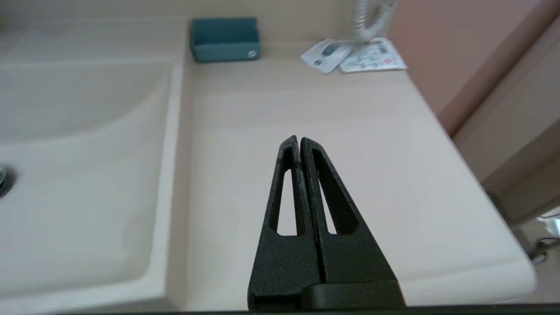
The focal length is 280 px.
Q1. Which is closer to where the photo was taken from, the surface at x=485, y=33 or the counter @ x=350, y=122?
1. the counter @ x=350, y=122
2. the surface at x=485, y=33
A1. 1

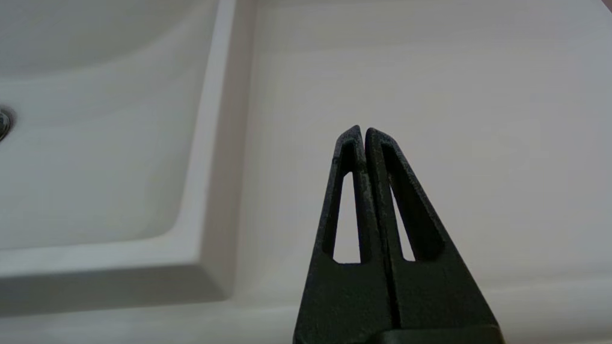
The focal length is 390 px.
Q2. Which is closer to where the photo was taken from, the surface at x=312, y=37 or the counter @ x=493, y=120?
1. the surface at x=312, y=37
2. the counter @ x=493, y=120
A2. 2

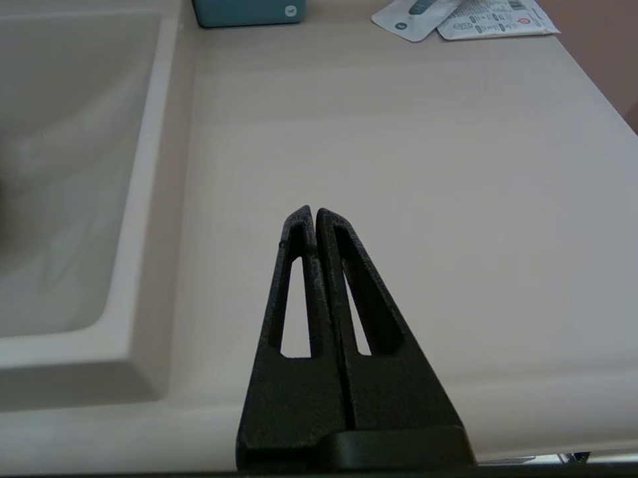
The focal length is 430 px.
Q3. Which is closer to where the photo was taken from, the bare tabletop @ x=424, y=200 or the basin @ x=59, y=166?
1. the basin
2. the bare tabletop
A3. 2

